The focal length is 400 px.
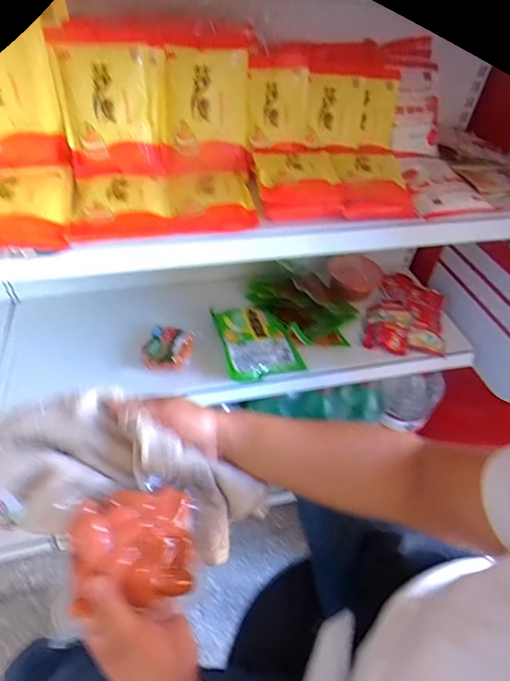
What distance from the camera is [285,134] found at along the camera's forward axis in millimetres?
611

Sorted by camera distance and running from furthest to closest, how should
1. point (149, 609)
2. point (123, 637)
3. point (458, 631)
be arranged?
point (149, 609)
point (123, 637)
point (458, 631)

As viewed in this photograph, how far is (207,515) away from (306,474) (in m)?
0.102

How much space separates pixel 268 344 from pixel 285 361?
50 millimetres

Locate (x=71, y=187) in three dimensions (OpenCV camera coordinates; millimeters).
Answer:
(-249, -208, 540)

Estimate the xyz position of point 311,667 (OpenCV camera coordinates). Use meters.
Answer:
(0.053, 0.306, 0.373)

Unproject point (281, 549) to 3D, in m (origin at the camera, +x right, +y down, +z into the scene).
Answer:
(0.068, 0.542, 1.028)

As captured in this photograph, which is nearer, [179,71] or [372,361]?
[179,71]

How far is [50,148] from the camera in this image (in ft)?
1.804

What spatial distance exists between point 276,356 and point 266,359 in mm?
26

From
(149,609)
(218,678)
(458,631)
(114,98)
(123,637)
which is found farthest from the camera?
(114,98)

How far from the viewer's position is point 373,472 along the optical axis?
363mm

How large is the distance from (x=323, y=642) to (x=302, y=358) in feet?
1.530

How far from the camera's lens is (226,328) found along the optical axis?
0.775 m

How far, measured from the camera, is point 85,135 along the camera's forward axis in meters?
0.541

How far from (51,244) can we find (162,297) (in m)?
0.439

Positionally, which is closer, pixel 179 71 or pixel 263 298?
pixel 179 71

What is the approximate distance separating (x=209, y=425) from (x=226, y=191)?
318 mm

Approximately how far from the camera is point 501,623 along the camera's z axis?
0.203 m

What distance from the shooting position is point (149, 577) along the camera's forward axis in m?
0.320

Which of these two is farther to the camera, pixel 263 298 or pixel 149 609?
pixel 263 298

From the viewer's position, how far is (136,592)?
31.3 centimetres

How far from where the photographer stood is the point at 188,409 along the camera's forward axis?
1.269 ft
